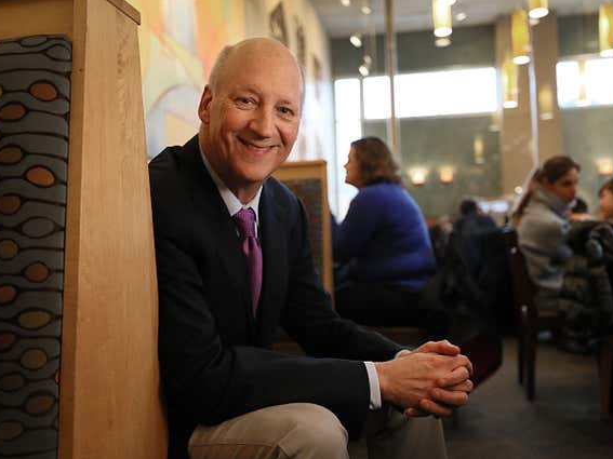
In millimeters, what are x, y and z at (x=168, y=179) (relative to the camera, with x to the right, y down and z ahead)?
(-255, -92, 1164)

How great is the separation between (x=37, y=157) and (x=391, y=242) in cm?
236

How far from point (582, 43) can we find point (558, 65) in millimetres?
494

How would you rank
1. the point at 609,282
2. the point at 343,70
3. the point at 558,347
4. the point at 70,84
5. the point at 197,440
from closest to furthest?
the point at 70,84 < the point at 197,440 < the point at 609,282 < the point at 558,347 < the point at 343,70

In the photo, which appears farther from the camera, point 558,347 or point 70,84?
point 558,347

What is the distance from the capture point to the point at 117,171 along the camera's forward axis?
97 cm

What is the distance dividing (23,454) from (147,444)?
0.25 meters

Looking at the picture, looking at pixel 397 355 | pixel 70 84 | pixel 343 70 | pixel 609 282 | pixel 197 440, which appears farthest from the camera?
pixel 343 70

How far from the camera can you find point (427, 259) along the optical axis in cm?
312

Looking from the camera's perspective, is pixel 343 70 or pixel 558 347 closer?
pixel 558 347

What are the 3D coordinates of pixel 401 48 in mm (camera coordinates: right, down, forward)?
(1564, -2984, 10297)

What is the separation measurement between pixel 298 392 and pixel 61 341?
1.36ft

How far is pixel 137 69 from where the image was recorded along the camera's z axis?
1.07 metres

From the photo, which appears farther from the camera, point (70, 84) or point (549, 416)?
point (549, 416)

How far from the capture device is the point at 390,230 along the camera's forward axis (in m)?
3.10

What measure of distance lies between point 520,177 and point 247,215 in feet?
31.4

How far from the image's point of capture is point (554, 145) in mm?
10043

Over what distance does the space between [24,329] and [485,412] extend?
2.74m

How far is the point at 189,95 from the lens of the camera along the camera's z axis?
11.7ft

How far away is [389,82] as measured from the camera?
10090mm

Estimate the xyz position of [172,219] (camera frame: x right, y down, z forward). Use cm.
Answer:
(-24, -2, 111)

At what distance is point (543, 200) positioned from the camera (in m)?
3.86

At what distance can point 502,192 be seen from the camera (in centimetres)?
1027
